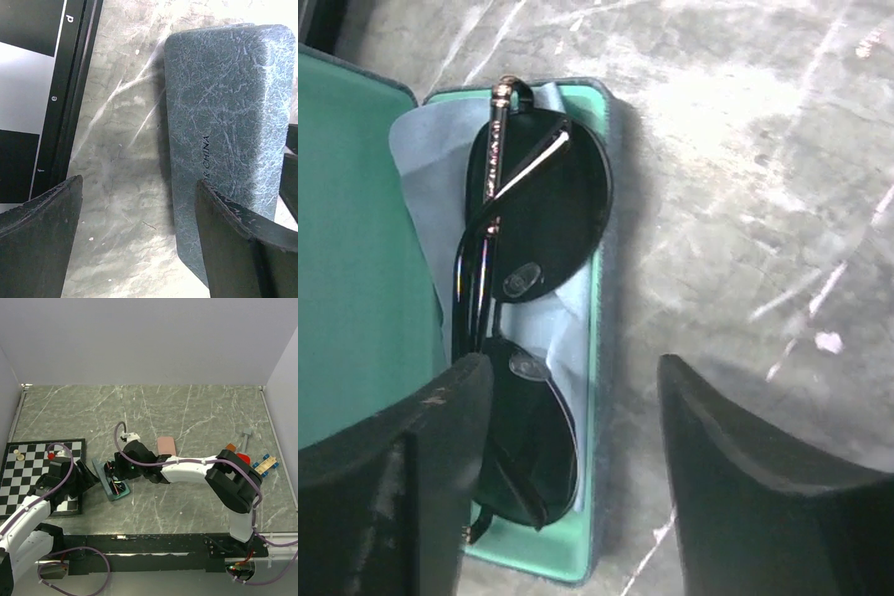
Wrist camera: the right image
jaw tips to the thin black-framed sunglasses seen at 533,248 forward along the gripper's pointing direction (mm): 32
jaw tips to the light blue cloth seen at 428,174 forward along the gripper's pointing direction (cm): 5.0
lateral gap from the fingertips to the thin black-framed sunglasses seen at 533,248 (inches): 0.4 left
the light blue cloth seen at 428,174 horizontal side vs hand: left
